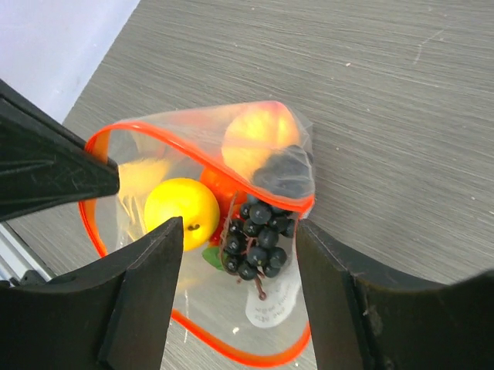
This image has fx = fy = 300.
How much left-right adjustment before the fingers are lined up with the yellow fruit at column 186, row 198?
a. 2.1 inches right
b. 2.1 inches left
b
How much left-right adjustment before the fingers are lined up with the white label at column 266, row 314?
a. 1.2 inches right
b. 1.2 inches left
a
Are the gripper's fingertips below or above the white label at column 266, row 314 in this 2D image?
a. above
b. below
a
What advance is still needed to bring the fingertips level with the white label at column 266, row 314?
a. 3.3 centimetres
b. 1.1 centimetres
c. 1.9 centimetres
a
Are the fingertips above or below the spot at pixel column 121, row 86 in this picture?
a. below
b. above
a
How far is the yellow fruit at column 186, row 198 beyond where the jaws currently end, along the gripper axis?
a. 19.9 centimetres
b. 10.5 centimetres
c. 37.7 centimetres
b
